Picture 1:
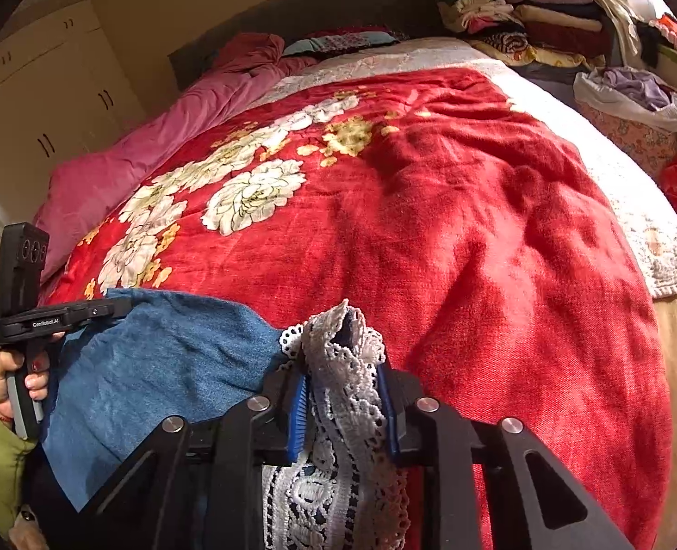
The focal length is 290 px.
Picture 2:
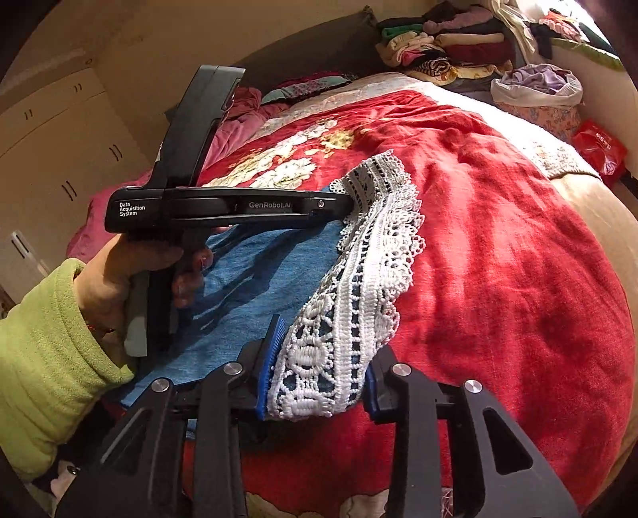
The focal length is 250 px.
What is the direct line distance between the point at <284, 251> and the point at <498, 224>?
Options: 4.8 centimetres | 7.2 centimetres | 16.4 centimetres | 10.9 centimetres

16.4 centimetres

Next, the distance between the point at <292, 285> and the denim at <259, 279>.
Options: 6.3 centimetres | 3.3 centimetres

3.3 centimetres

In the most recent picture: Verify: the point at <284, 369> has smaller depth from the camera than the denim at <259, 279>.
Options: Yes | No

Yes

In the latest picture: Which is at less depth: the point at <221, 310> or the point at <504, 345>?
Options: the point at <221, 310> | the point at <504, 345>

the point at <504, 345>

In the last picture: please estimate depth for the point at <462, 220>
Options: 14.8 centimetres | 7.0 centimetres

14.8 centimetres

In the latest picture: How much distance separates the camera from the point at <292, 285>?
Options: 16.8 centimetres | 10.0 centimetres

16.8 centimetres

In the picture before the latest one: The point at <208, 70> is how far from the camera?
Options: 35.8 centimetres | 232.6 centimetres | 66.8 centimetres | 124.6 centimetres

124.6 centimetres

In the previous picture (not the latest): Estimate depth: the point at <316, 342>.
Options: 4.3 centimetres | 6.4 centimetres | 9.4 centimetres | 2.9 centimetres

9.4 centimetres

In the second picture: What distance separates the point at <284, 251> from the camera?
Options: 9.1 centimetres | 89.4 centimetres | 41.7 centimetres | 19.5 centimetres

19.5 centimetres

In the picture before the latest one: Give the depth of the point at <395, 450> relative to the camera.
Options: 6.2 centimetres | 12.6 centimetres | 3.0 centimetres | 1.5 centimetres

6.2 centimetres

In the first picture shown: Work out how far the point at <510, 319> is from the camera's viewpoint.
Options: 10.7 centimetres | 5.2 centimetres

10.7 centimetres

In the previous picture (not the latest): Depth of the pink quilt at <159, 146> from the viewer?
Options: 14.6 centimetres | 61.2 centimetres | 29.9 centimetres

61.2 centimetres

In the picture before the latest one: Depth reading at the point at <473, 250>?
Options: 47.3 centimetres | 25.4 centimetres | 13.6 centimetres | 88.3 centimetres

13.6 centimetres

